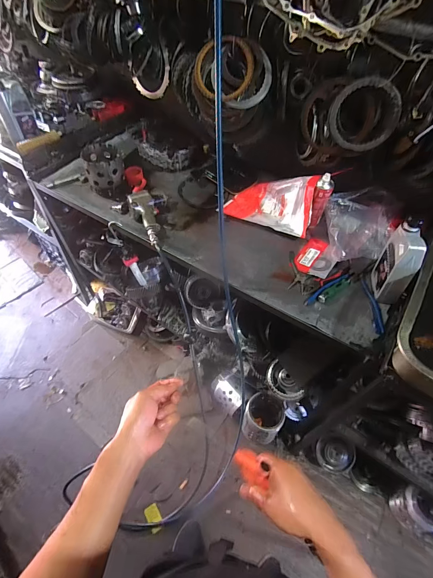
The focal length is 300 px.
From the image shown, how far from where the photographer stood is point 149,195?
42.10 inches

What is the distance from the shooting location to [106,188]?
3.788ft

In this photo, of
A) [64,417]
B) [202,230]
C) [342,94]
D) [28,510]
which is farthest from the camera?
[64,417]

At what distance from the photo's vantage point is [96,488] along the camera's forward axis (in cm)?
39.5

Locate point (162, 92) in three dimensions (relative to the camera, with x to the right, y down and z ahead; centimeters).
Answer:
(-21.6, -78.2, 121.4)

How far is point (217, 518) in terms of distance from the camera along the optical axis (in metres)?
1.210

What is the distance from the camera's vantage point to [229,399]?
134.6cm

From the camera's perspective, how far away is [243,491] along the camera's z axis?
1.499ft

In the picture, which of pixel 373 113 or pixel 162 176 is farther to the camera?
pixel 162 176

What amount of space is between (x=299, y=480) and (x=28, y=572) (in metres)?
0.340

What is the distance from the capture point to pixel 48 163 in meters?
1.256

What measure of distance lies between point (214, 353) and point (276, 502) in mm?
846

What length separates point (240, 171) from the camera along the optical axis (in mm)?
1264

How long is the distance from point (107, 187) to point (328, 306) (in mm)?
895

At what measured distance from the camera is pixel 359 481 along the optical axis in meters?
1.284

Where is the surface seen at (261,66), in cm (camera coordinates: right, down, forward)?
(13.2, -65.4, 89.4)

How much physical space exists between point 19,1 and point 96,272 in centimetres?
123.1

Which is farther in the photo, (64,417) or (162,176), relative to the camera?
(64,417)

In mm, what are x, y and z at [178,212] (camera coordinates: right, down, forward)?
(-139, -281, 1120)

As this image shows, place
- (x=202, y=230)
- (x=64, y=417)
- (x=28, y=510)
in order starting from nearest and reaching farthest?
(x=202, y=230), (x=28, y=510), (x=64, y=417)

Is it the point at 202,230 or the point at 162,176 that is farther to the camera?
the point at 162,176

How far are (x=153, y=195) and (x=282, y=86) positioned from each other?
53.2 centimetres

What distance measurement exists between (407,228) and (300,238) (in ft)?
1.056
